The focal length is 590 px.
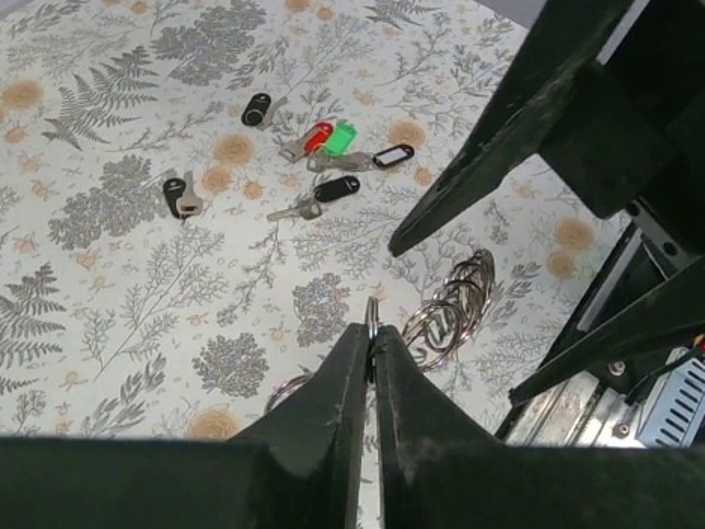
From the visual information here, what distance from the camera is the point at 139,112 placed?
62.8 cm

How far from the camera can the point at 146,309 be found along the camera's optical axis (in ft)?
1.709

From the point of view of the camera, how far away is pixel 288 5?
0.722 metres

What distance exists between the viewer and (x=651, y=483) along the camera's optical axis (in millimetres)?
33

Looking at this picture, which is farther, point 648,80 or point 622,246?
point 622,246

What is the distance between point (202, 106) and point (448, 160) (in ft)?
0.884

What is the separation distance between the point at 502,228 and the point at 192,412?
1.097ft

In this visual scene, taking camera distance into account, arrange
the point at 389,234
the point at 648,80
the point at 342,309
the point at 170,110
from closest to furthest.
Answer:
the point at 648,80 → the point at 342,309 → the point at 389,234 → the point at 170,110

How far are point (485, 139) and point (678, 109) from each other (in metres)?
0.063

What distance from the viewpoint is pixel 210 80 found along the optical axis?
2.149 ft

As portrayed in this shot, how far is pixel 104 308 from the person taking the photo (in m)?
0.519

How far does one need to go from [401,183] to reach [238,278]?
190mm

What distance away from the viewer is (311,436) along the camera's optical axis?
8.1 centimetres

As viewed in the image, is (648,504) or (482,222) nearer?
(648,504)

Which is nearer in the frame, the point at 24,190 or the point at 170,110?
the point at 24,190

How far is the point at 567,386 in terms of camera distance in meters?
0.503

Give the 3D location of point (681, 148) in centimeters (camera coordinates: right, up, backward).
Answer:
(10.2, 3.6, -17.6)

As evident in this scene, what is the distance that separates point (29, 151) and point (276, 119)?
9.78 inches

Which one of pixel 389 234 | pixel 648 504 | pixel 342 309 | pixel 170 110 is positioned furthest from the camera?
pixel 170 110

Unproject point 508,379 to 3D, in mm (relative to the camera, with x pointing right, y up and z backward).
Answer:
(136, -100, -503)

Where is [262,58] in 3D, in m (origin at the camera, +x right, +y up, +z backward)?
(-0.102, 0.237, -0.676)

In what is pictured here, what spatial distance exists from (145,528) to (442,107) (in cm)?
65.7

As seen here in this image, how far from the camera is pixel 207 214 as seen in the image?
1.870ft
